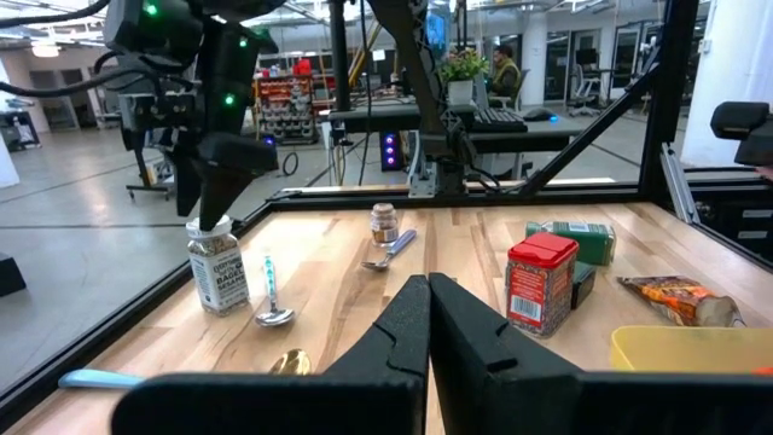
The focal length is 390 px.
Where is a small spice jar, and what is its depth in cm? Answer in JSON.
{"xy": [219, 277], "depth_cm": 43.4}
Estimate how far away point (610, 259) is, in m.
0.49
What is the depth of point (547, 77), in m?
4.50
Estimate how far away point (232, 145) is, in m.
0.35
